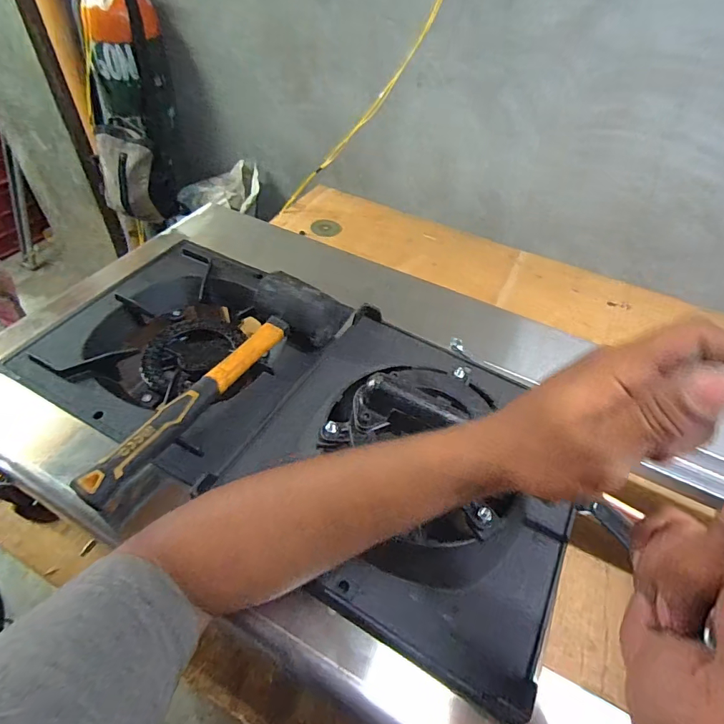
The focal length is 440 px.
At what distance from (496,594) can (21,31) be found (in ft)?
6.227

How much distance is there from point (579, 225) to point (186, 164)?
3.886ft

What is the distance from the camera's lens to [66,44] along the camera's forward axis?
4.442ft

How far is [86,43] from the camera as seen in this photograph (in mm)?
1159

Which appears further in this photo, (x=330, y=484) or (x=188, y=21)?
(x=188, y=21)

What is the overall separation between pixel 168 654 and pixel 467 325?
1.636ft

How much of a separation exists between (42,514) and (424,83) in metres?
1.167

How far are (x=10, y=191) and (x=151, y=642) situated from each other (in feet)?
6.863

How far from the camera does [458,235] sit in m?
1.234

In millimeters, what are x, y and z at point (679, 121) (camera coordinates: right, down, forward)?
(648, -492, 892)

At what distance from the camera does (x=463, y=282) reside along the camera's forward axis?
3.611 feet

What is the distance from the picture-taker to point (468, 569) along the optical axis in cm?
36.6

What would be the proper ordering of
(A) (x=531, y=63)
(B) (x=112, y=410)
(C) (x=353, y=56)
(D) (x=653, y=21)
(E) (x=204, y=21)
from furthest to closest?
(E) (x=204, y=21)
(C) (x=353, y=56)
(A) (x=531, y=63)
(D) (x=653, y=21)
(B) (x=112, y=410)

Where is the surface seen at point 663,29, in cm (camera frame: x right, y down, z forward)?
(56.8, -62.6, 82.2)

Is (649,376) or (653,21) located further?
(653,21)

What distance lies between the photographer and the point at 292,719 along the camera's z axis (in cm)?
52.8

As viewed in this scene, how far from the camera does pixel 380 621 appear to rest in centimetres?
33.3

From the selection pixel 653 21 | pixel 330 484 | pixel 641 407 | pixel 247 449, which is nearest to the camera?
pixel 641 407

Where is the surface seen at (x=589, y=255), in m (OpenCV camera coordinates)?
(0.611, -0.285, 1.171)

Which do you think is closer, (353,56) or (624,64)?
(624,64)

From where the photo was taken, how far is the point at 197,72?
1284mm

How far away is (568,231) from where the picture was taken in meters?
1.153

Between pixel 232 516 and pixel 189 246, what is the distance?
0.473 metres
